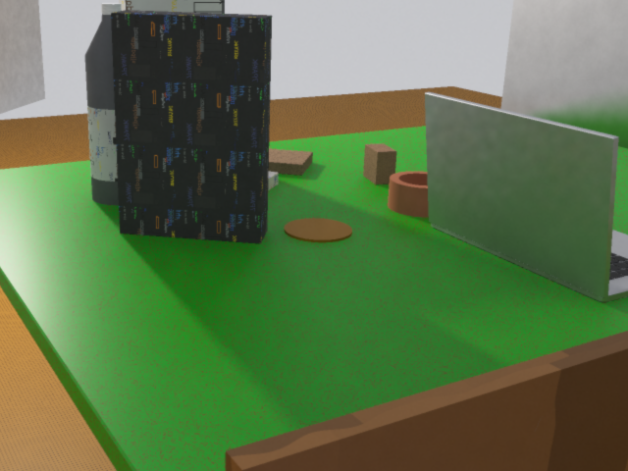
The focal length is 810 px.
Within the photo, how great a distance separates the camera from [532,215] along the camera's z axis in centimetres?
105.7

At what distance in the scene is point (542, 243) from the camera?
1.057 meters

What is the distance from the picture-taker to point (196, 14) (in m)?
1.080

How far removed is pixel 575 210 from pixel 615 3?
100.0 cm

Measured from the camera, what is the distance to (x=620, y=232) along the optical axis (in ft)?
4.156

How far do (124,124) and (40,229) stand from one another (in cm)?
20.9

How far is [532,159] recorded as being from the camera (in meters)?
1.029

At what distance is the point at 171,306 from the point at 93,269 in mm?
158

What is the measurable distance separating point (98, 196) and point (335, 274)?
0.462m

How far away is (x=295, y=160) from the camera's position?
1532 millimetres

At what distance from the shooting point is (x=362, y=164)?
1610mm

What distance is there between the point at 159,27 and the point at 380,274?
0.435 m

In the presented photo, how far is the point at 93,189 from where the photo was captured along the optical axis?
1.303 metres

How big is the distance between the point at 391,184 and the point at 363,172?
0.672 feet

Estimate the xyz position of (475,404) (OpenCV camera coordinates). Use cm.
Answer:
(10.2, 10.7, 51.8)

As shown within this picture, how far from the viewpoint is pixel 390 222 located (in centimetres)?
126.7

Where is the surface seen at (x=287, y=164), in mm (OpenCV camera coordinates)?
(-50, -132, 1510)

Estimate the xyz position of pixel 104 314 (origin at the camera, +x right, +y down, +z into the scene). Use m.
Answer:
(-0.237, 0.089, 0.907)
